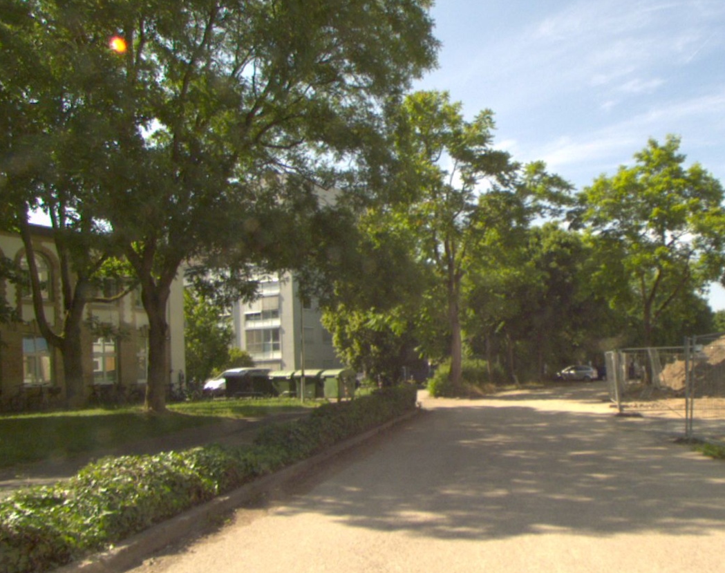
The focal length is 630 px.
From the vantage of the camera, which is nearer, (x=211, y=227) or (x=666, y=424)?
(x=211, y=227)

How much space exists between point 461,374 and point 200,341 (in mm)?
24373

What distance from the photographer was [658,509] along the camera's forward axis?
5.99 meters

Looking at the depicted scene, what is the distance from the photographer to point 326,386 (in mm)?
27151

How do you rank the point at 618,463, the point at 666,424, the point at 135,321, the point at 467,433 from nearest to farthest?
the point at 618,463 < the point at 467,433 < the point at 666,424 < the point at 135,321

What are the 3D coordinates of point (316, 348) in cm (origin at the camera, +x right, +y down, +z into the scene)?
(-407, 613, 6183)

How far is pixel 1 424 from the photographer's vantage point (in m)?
17.9

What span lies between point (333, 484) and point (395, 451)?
349 centimetres

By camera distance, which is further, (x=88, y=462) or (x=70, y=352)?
(x=70, y=352)

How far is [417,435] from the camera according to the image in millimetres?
14274

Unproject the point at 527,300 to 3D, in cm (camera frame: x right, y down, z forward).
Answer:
(920, 77, 3379)

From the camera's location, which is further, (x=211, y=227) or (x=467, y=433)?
(x=467, y=433)

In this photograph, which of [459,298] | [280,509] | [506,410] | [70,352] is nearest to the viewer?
[280,509]

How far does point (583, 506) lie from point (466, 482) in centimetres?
227

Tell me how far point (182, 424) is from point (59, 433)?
263 cm

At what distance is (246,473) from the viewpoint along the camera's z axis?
7.23 meters

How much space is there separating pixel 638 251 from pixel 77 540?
2831 centimetres

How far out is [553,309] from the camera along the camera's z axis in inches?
1547

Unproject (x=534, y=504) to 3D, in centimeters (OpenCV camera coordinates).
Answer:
(191, 239, 649)

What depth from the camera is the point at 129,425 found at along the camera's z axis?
1593 cm

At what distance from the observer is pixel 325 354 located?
206 feet

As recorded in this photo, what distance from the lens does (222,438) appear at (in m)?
13.2

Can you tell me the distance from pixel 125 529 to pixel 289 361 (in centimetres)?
5583
